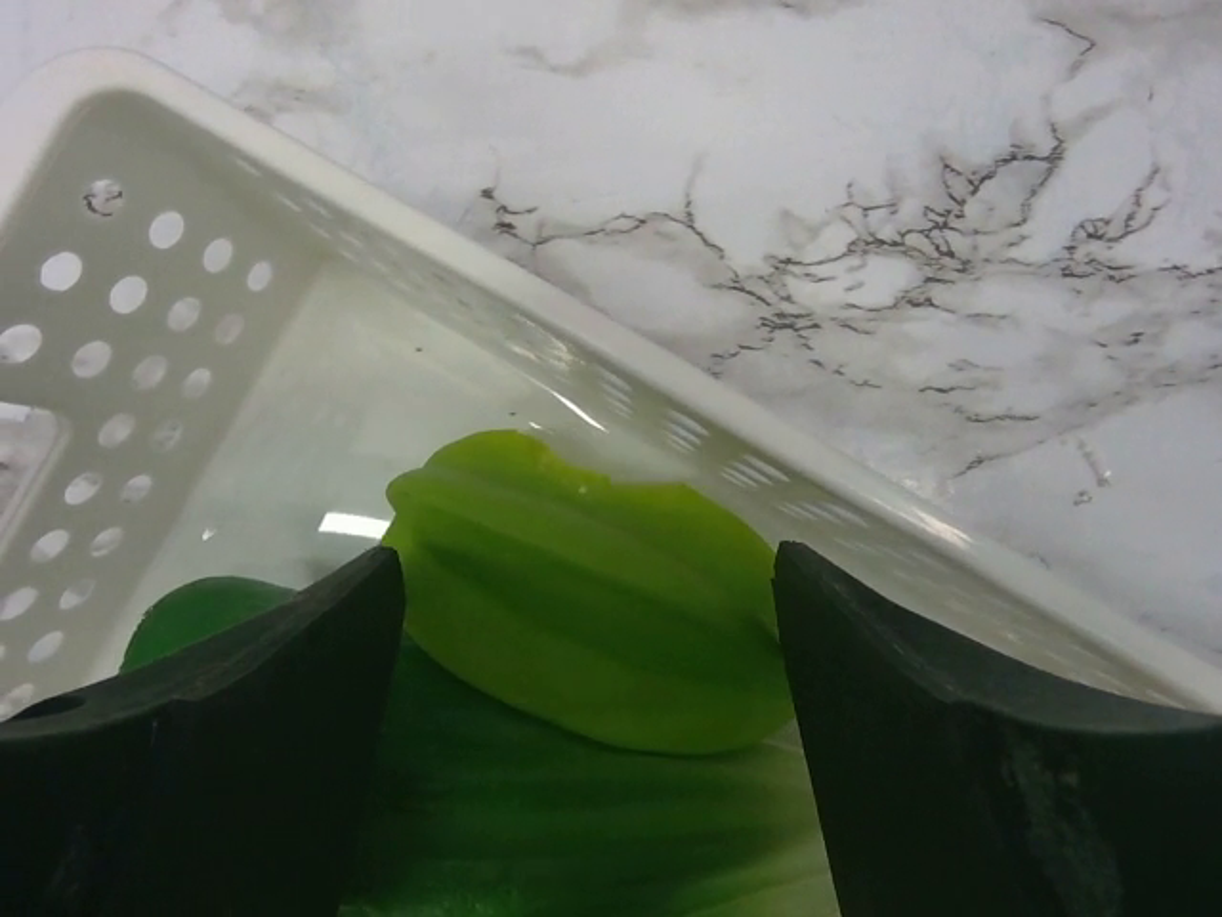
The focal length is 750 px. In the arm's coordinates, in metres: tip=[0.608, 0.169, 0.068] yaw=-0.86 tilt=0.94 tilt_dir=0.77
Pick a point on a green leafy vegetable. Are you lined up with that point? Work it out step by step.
Green leafy vegetable: at (600, 602)
Going straight down, the gripper lands at: (585, 561)
Gap right in the image ≈ 0.004 m
Gap up in the image ≈ -0.007 m
Image right, in the arm's axes = (cos(yaw), sin(yaw)) = (cos(-0.86), sin(-0.86)) = (0.652, -0.758)
Image up, in the arm's axes = (-sin(yaw), cos(yaw)) = (0.758, 0.652)
Move = gap right * image right + gap up * image up = 0.004 * (0.652, -0.758) + (-0.007) * (0.758, 0.652) = (-0.003, -0.008) m
Goal = tip + move = (0.608, 0.169) + (-0.003, -0.008) = (0.605, 0.161) m
Length of the move = sqrt((-0.003)^2 + (-0.008)^2) = 0.009 m
Lined up (within 0.02 m)? 0.009 < 0.02, so yes
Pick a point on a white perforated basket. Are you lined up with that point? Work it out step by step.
White perforated basket: at (243, 339)
Going straight down, the gripper lands at: (585, 561)
Gap right in the image ≈ -0.090 m
Gap up in the image ≈ 0.054 m
Image right, in the arm's axes = (cos(yaw), sin(yaw)) = (cos(-0.86), sin(-0.86)) = (0.652, -0.758)
Image up, in the arm's axes = (-sin(yaw), cos(yaw)) = (0.758, 0.652)
Move = gap right * image right + gap up * image up = -0.090 * (0.652, -0.758) + 0.054 * (0.758, 0.652) = (-0.018, 0.103) m
Goal = tip + move = (0.608, 0.169) + (-0.018, 0.103) = (0.590, 0.272) m
Length of the move = sqrt((-0.018)^2 + 0.103^2) = 0.105 m
Lined up (within 0.02 m)? 0.105 >= 0.02, so no
